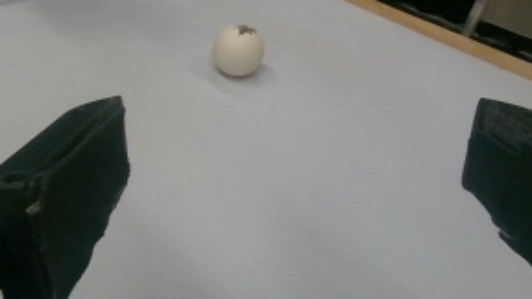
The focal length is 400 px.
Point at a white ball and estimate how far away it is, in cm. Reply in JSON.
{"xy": [239, 48], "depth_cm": 29.2}
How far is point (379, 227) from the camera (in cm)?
21.7
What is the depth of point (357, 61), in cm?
36.2
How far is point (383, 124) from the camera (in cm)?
29.3
